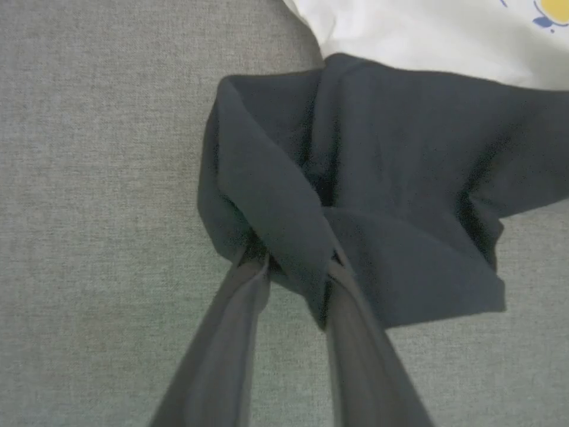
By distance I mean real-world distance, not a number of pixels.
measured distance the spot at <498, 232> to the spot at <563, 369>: 0.087 meters
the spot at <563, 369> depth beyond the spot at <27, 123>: 0.021 meters
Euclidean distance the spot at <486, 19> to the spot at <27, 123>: 0.251 meters
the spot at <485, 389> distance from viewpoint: 0.154 meters
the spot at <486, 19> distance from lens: 0.155 meters
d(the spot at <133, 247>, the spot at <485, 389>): 0.196 meters
